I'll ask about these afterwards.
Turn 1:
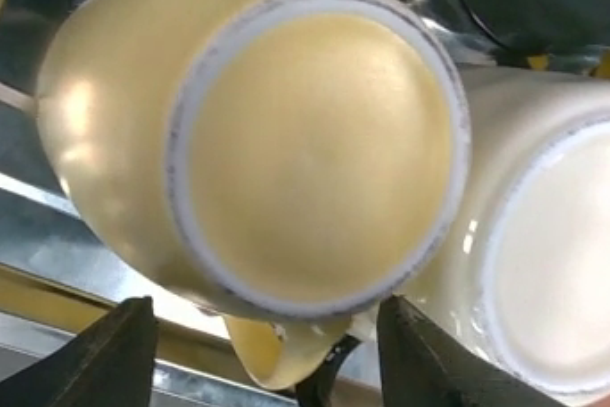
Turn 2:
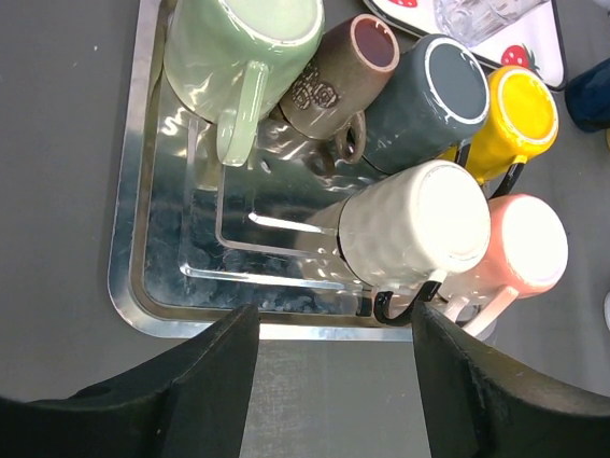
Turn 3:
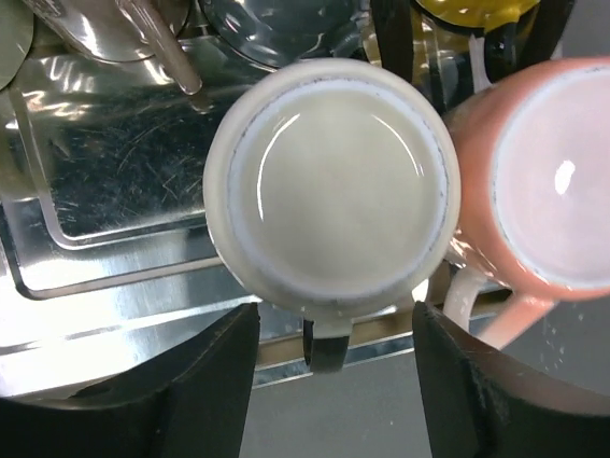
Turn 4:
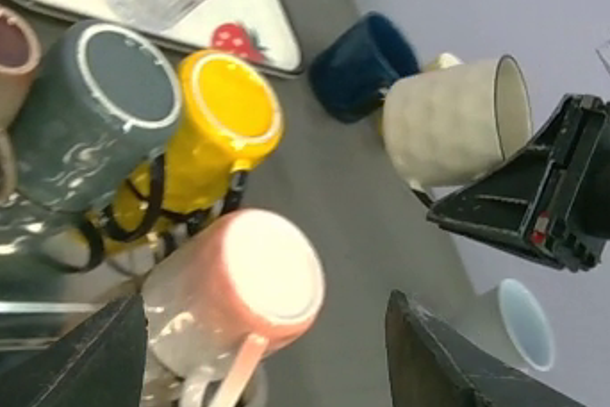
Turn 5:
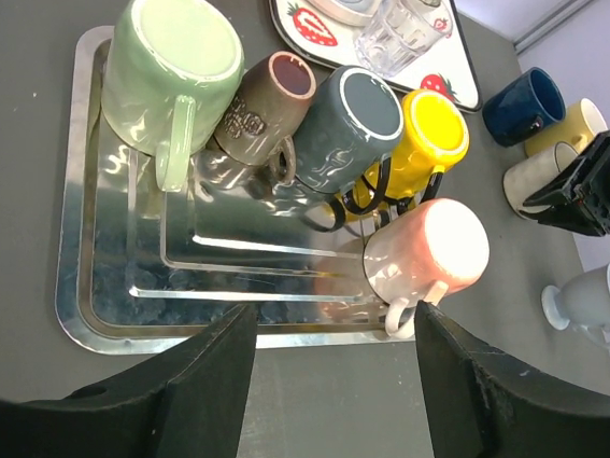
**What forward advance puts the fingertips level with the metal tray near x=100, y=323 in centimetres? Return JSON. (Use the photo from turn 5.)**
{"answer_cm": 6.1}

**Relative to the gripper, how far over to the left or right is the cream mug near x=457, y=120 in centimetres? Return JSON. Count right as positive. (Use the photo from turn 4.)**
{"right_cm": 13.1}

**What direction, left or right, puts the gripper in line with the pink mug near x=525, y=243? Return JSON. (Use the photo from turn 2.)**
{"answer": "right"}

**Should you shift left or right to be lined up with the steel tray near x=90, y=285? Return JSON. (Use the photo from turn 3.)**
{"answer": "left"}

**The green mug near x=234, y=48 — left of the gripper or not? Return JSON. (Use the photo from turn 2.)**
{"answer": true}

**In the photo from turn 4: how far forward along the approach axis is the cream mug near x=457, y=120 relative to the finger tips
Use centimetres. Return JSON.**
{"answer_cm": 27.6}

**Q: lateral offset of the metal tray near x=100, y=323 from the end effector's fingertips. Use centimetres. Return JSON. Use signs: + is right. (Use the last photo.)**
{"right_cm": -15.3}

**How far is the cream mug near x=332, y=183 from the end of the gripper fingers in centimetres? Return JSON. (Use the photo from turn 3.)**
{"answer_cm": 4.7}

